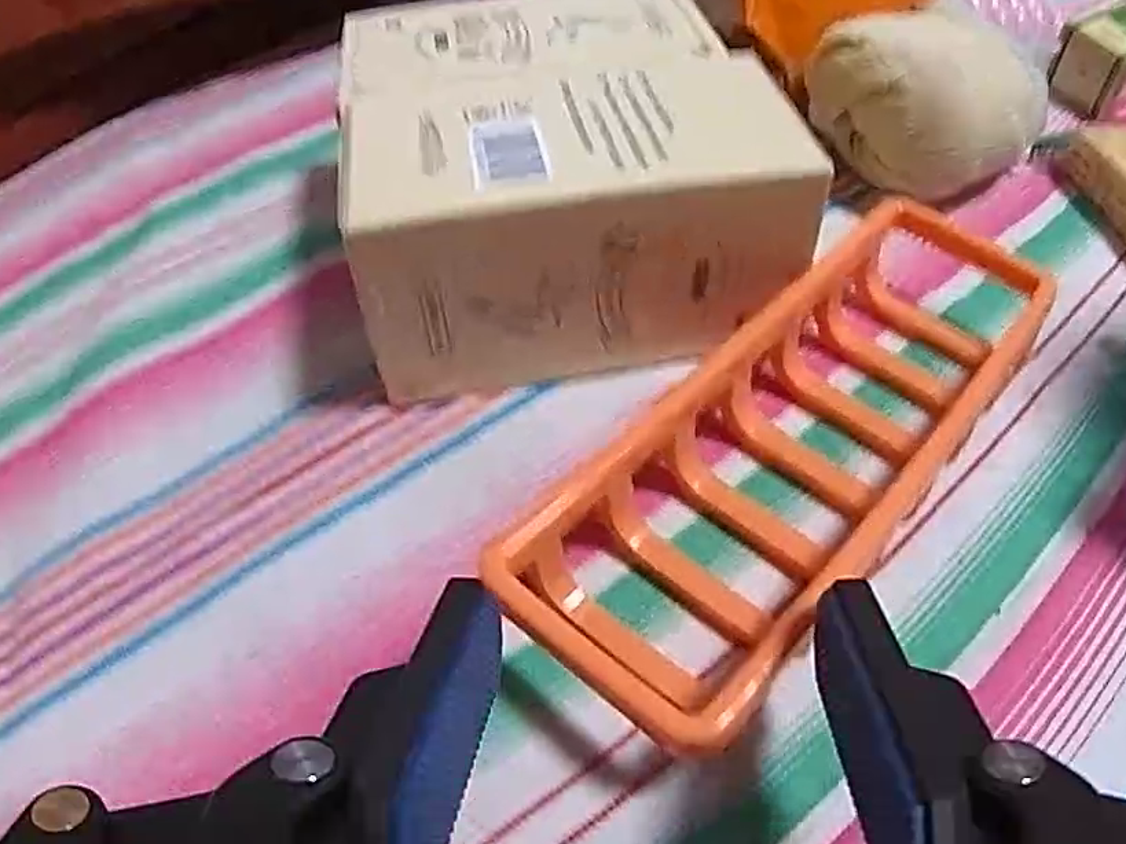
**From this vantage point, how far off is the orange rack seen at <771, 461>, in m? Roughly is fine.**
Somewhere near 0.17 m.

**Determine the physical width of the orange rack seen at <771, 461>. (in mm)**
About 51 mm, judging by the image.

